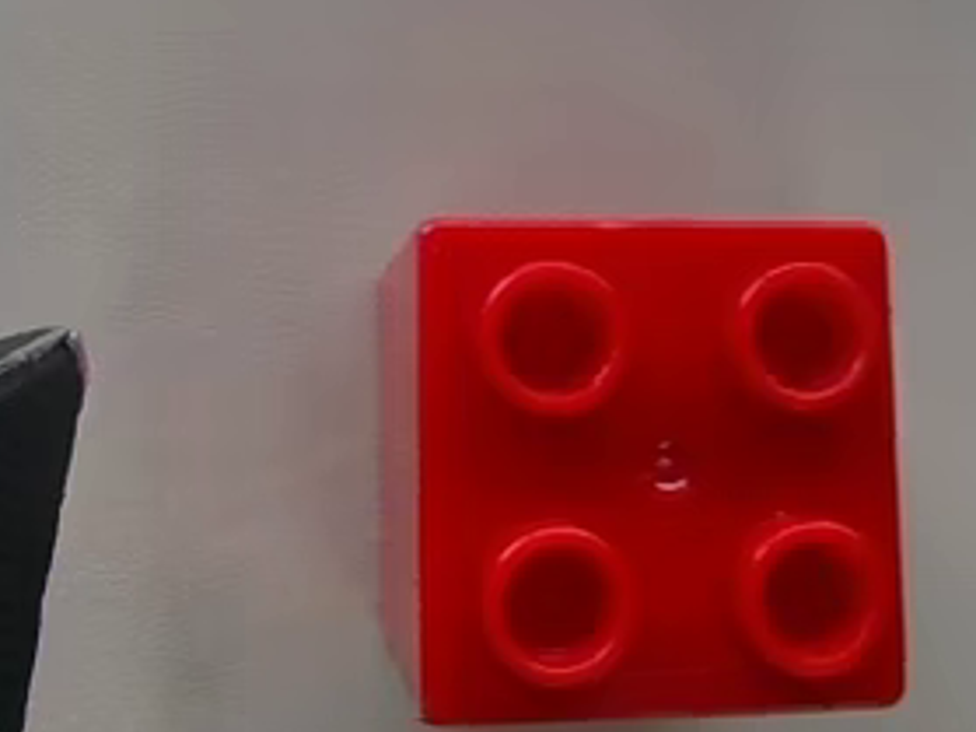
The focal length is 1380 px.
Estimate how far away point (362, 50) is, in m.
0.132
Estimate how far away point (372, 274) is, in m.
0.128
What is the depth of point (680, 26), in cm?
13.8
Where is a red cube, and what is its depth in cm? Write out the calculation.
Position in the image: (648, 464)
Edges: (645, 222), (645, 716)
Span in pixels = 716 - 222 = 494 px
Actual span ≈ 3.4 cm
Distance from the camera = focal length · actual span / span in pixels = 1380 · 3.4 / 494 = 9.5 cm
